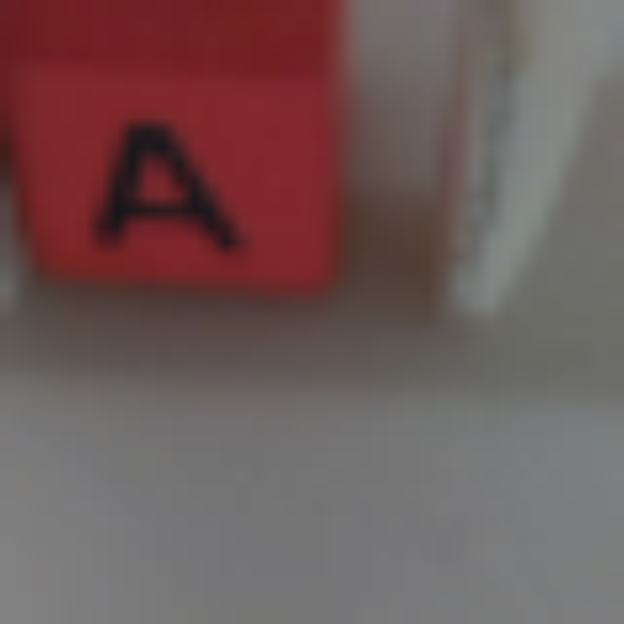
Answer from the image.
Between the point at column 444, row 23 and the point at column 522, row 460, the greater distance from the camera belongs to the point at column 444, row 23.
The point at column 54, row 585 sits 6.6 inches from the camera.
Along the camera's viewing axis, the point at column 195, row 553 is 6.7 inches out.
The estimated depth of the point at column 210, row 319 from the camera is 7.3 inches.
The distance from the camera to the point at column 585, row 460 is 6.9 inches.
